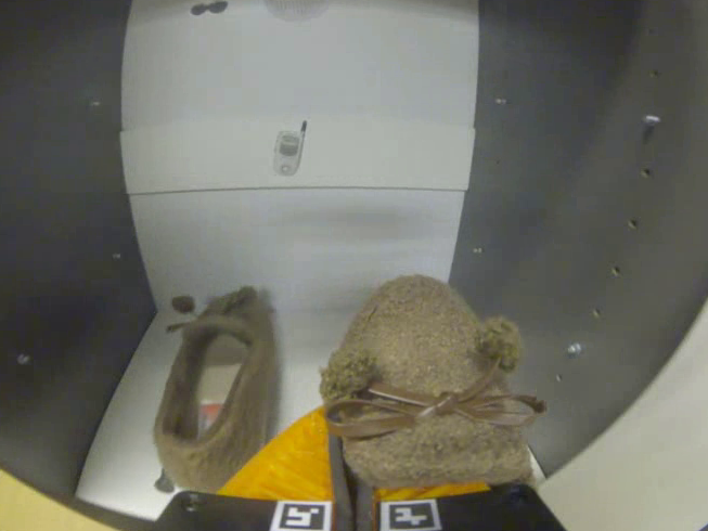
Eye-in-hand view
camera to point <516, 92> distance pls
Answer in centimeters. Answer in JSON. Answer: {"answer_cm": 22.4}
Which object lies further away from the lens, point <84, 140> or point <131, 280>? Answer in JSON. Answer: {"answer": "point <131, 280>"}
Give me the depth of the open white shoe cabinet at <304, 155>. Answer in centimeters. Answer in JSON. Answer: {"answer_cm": 31.3}
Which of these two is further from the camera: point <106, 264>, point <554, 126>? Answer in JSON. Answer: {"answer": "point <106, 264>"}
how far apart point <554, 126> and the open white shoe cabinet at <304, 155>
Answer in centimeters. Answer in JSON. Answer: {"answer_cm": 21.7}
